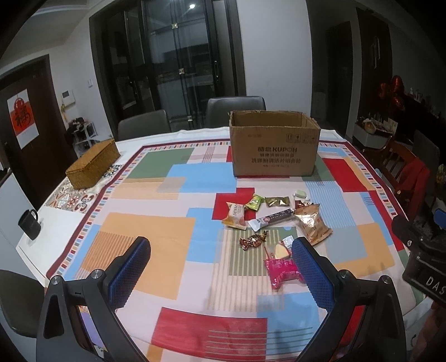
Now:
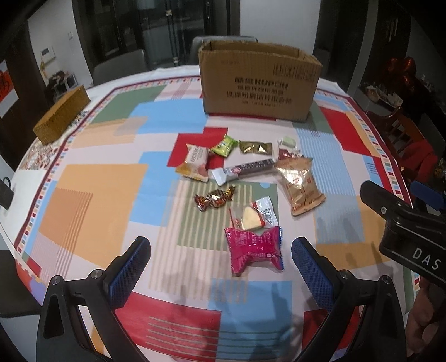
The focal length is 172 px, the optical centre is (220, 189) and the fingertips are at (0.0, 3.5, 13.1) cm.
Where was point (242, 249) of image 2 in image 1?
[278, 271]
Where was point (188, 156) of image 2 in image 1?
[230, 211]
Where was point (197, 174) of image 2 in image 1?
[238, 224]
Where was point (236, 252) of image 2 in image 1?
[274, 274]
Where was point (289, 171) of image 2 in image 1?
[304, 216]
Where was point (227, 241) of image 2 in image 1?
[266, 268]
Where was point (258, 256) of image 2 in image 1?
[290, 273]
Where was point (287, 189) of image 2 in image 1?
[304, 229]
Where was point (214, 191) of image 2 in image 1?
[253, 235]
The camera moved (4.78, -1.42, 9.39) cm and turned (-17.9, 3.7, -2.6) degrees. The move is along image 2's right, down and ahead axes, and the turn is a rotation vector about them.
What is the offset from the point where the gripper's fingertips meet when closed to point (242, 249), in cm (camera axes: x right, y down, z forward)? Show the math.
Match in image 1: (278, 271)
Lens distortion: too large to triangulate
Depth: about 18.2 cm
Right of the camera: about 2.4 cm
Down from the camera: about 6.7 cm
Offset = (right, down, depth) - fingertips = (2.4, 6.7, 18.2) - (0.0, 3.5, 13.1) = (2.4, 3.2, 5.1) cm
If I closed now, would that point be between the fingertips? no
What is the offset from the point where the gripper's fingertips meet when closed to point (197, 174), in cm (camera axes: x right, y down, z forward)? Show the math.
Match in image 1: (238, 224)
Lens distortion: small
Without the rotation = (238, 224) rotated by (17.9, -3.7, 2.6) degrees = (226, 170)
Parallax in x = 226 - 197 = 29 px
Pixels from centre = 226 - 220 = 6 px
Depth = (focal length * move right - pixels from centre * move ahead) / parallax = (172 * 4.78 - 6 * 9.39) / 29 = (822.16 - 56.34) / 29 = 765.82 / 29 = 26.4 cm
Right of the camera = (x - centre x) * depth / focal length = (197 - 220) * 26.4 / 172 = -3.5 cm
Down from the camera = (y - centre y) * depth / focal length = (174 - 189) * 26.4 / 172 = -2.3 cm
Offset = (right, down, depth) - fingertips = (-3.5, -2.3, 26.4) - (0.0, 3.5, 13.1) = (-3.5, -5.8, 13.3) cm
If I closed now, would that point be between the fingertips? no
